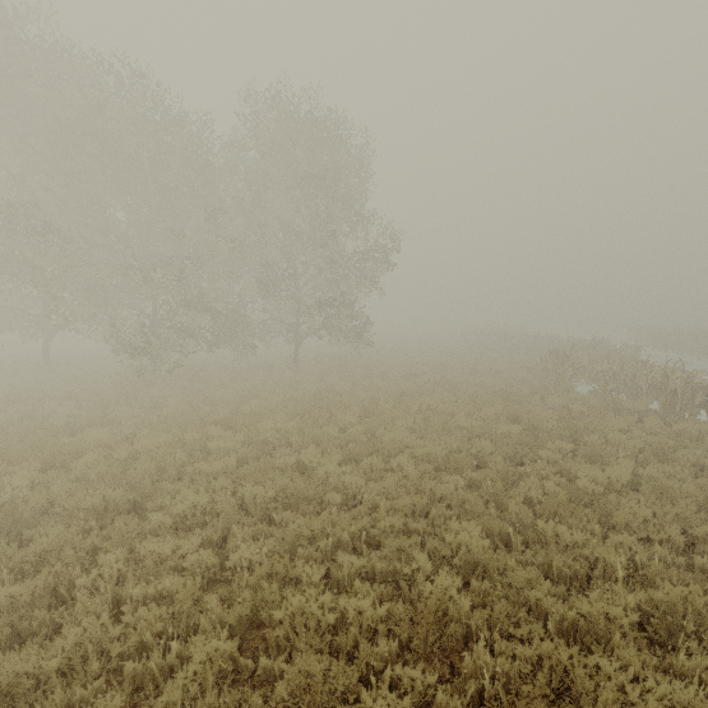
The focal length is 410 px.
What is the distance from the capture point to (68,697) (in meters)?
3.77

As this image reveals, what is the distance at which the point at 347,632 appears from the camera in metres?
4.32

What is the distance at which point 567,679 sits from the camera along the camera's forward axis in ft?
12.5

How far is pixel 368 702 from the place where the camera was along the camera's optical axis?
346 cm

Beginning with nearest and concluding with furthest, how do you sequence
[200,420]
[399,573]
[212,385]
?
[399,573], [200,420], [212,385]

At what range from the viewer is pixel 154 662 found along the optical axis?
4.13 meters

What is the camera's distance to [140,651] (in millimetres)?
4489

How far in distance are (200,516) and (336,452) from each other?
374cm

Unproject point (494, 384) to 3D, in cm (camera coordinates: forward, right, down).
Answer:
(1702, 595, 132)

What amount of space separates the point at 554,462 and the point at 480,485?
2.31 metres

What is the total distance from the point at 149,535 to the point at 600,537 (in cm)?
715

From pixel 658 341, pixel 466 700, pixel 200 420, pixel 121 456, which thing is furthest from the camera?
pixel 658 341

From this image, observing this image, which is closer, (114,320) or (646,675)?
(646,675)

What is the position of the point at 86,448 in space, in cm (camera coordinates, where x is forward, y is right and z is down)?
(1052, -677, 242)

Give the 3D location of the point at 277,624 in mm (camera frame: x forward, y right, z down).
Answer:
(4582, -865, 3085)

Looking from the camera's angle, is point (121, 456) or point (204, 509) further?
point (121, 456)

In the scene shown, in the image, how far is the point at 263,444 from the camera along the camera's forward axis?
10.3 metres

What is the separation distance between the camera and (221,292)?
2348cm

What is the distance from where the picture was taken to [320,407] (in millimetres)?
14323

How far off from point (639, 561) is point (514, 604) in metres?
2.16

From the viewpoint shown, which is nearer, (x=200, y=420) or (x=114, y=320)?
(x=200, y=420)

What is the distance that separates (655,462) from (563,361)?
11.6 meters
